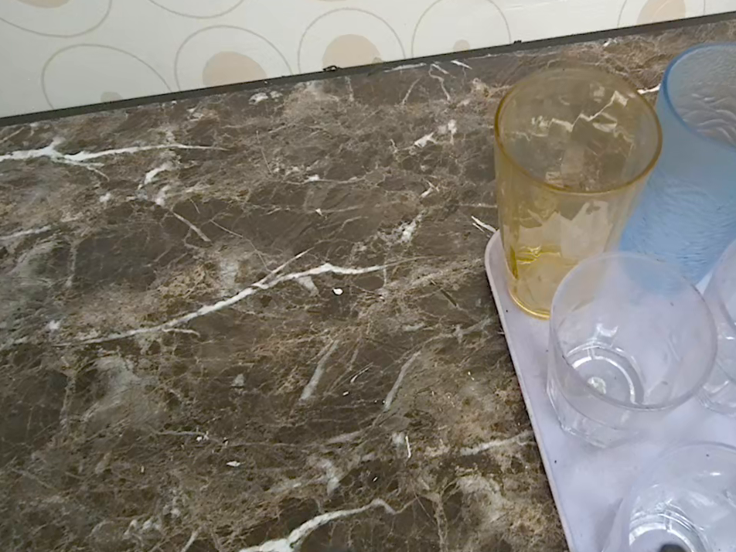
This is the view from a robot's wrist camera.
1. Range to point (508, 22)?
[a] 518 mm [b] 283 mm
a
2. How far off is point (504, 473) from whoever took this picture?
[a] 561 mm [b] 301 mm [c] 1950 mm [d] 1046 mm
b
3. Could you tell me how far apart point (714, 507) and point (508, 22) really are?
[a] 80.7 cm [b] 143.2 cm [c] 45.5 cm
c
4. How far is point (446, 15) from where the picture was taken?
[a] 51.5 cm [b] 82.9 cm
a
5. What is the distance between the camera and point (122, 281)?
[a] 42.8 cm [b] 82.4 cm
a
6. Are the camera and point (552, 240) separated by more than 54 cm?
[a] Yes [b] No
b
